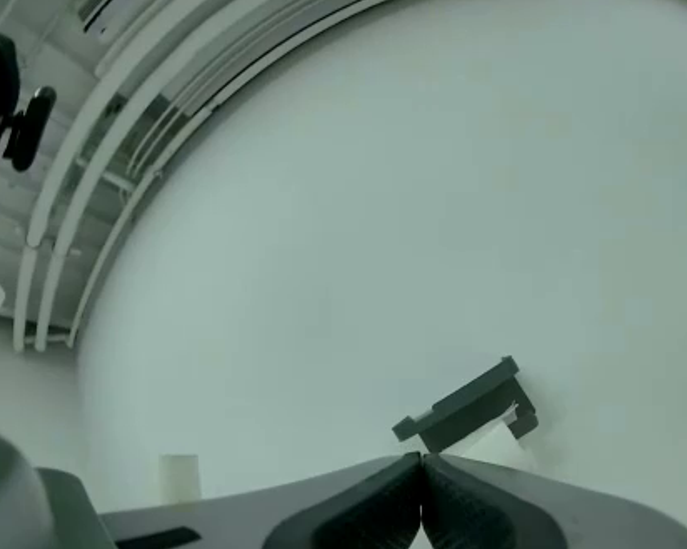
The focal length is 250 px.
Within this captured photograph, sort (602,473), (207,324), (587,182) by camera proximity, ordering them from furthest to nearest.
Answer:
1. (207,324)
2. (587,182)
3. (602,473)

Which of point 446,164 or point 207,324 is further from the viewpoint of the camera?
point 207,324

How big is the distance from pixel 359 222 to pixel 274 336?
11.30 inches

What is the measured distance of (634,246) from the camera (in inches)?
9.94

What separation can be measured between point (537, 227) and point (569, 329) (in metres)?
0.182

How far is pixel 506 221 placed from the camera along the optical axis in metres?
0.377

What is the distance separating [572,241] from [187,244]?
3.401 ft

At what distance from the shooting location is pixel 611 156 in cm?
31.7

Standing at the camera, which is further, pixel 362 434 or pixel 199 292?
pixel 199 292

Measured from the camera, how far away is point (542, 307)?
0.991ft

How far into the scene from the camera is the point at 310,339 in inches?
18.76

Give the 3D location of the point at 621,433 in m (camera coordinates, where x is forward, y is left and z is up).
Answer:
(0.173, -0.395, -0.220)

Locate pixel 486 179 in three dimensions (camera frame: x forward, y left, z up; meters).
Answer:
(0.423, -0.256, 0.192)

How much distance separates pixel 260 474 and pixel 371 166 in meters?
0.704

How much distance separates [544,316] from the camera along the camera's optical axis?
0.973 feet

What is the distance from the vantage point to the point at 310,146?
0.693 metres

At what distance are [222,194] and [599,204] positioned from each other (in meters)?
0.987

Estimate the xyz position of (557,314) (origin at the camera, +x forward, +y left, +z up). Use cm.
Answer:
(28.7, -31.9, -4.9)

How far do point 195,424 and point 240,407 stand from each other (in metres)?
0.201

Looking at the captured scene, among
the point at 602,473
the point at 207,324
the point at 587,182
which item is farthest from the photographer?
the point at 207,324

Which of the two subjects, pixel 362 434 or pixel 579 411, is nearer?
pixel 579 411

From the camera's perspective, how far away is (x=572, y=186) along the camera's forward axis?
0.339 metres

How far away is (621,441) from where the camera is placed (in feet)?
0.551
